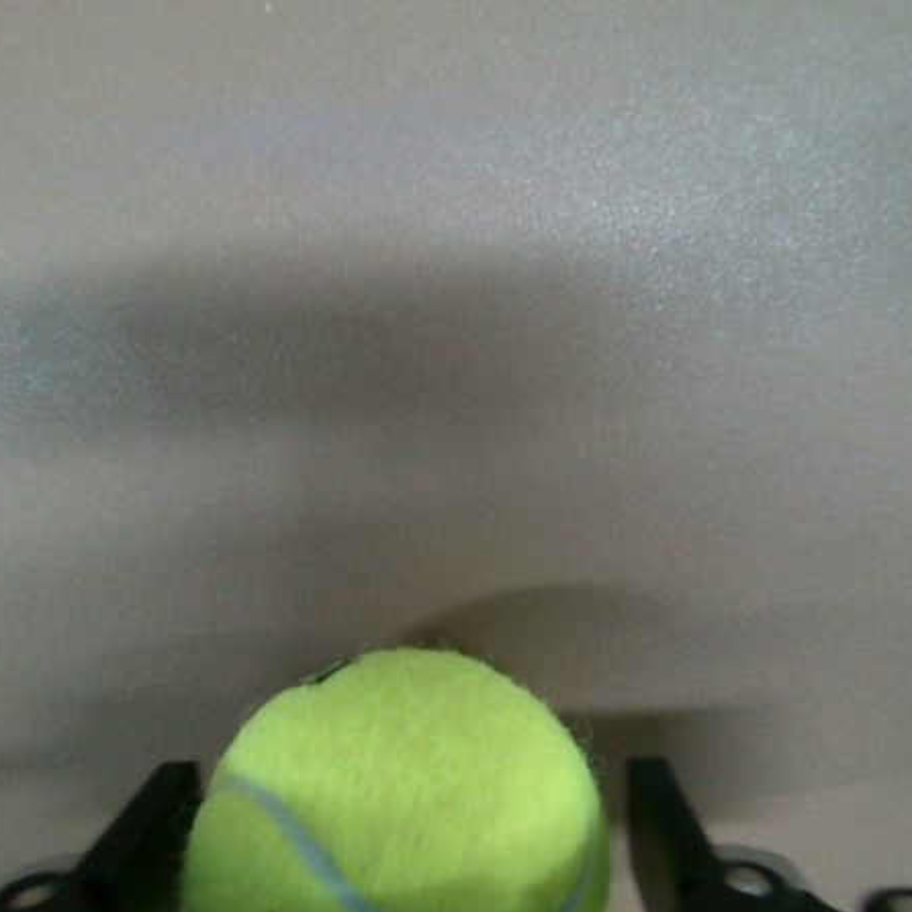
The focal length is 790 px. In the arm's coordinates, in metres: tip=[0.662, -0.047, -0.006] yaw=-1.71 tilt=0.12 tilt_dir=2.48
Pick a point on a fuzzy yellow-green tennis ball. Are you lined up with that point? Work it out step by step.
Fuzzy yellow-green tennis ball: pixel (401, 821)
Where the gripper would land: (414, 781)
Gap right in the picture: about 0.005 m
Gap up in the picture: about 0.028 m, ignoring height (the point only appears below the landing spot because of the viewpoint)
Picture right, in the arm's axes = (cos(yaw), sin(yaw)) = (cos(-1.71), sin(-1.71)) = (-0.139, -0.990)
Picture up, in the arm's axes = (-sin(yaw), cos(yaw)) = (0.990, -0.139)
Move = gap right * picture right + gap up * picture up = 0.005 * (-0.139, -0.990) + 0.028 * (0.990, -0.139) = (0.027, -0.009) m
Goal = tip + move = (0.662, -0.047) + (0.027, -0.009) = (0.689, -0.056) m
Distance to move = sqrt(0.027^2 + (-0.009)^2) = 0.028 m
Lined up (within 0.02 m)? 0.028 >= 0.02, so no
